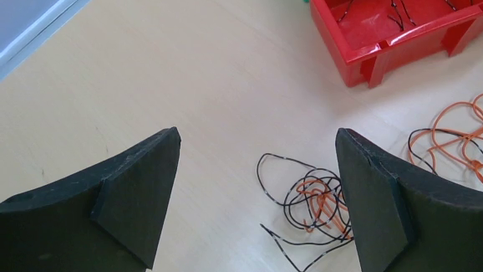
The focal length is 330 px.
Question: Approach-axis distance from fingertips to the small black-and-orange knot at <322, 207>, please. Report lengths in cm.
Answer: 3.1

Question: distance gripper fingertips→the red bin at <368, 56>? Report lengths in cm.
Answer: 15.5

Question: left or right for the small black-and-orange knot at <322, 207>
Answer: right

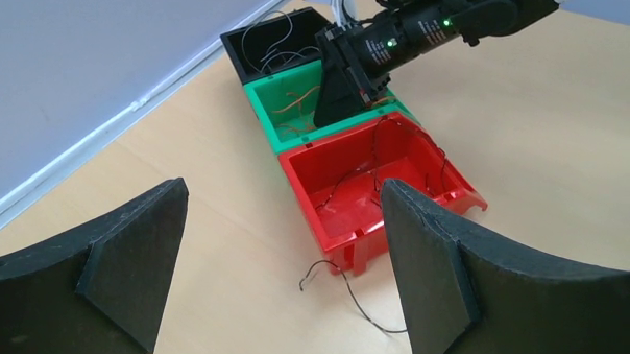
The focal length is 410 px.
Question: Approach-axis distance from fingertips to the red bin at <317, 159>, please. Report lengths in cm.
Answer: 17.6

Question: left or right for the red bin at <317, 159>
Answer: right

